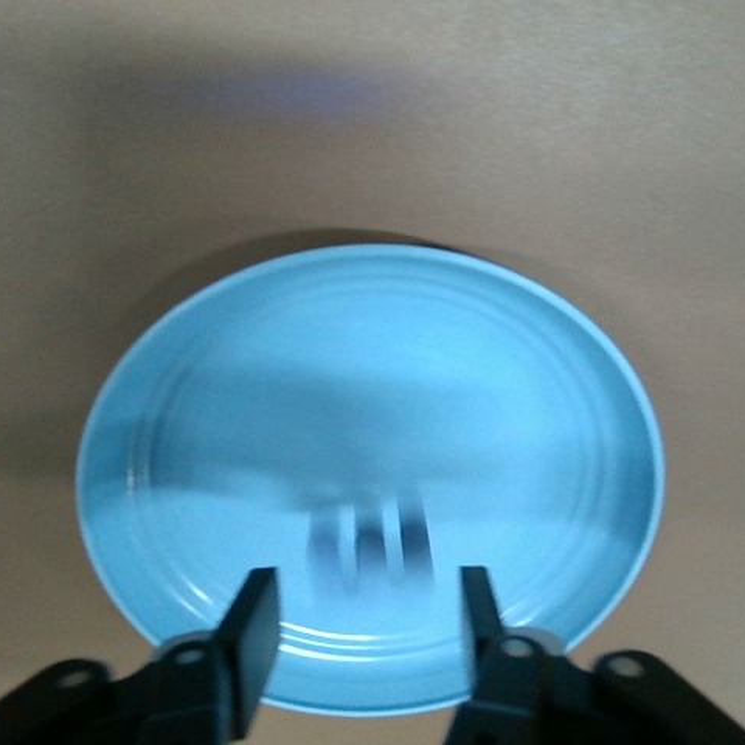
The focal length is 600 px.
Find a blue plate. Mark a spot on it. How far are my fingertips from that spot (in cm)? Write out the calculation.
Where the fingertips would meet: pixel (368, 593), depth ~ 16.4 cm
Blue plate: pixel (365, 419), depth ~ 20.7 cm
Forward = object depth - fingertip depth = 20.7 - 16.4 = 4.3 cm
Right of the fingertips ~ -0.4 cm
Down from the fingertips ~ -4.4 cm
Total distance = sqrt(forward**2 + right**2 + down**2) = sqrt(4.3**2 + (-0.4)**2 + (-4.4)**2) = 6.2 cm
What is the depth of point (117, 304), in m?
0.190
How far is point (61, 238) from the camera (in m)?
0.180
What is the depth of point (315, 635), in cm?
24.7
